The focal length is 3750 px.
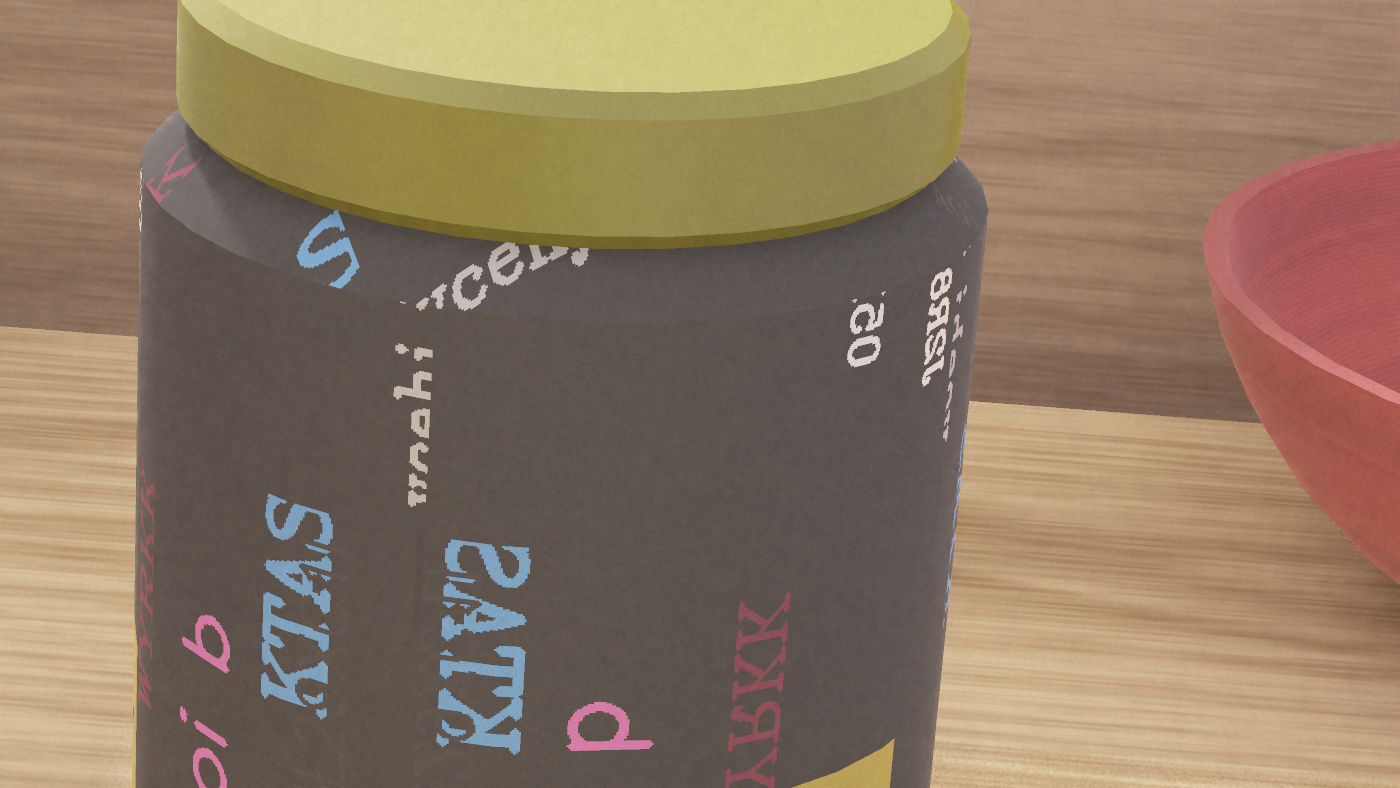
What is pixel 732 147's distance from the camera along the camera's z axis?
33.7 cm

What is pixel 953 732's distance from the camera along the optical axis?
0.46 m

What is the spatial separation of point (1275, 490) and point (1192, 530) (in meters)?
0.02

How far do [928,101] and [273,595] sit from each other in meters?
0.08

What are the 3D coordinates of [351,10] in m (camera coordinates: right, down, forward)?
(-0.033, -0.036, 0.353)

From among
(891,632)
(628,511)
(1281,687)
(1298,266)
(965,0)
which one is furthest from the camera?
(965,0)

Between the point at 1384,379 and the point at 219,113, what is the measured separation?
0.767ft

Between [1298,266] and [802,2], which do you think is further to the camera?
[1298,266]

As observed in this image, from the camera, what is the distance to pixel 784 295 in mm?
343

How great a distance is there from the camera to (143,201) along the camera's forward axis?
1.197ft

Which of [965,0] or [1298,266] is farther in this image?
[965,0]

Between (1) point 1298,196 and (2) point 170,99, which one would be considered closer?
(1) point 1298,196

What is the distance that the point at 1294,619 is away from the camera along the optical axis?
497 millimetres

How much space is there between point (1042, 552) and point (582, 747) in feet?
0.56

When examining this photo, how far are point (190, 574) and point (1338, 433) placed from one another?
16.1cm

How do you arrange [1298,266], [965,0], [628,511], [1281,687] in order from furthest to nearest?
[965,0]
[1298,266]
[1281,687]
[628,511]

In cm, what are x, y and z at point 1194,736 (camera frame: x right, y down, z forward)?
(6.1, 4.2, 46.3)

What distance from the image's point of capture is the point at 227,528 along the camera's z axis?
0.36 meters

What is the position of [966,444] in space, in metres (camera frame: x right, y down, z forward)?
(0.039, 0.007, 0.547)

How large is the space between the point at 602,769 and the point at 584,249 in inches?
1.99

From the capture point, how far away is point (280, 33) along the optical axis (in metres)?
0.34

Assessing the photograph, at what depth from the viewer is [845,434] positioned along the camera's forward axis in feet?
1.16

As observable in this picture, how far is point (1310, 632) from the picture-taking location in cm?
49.4
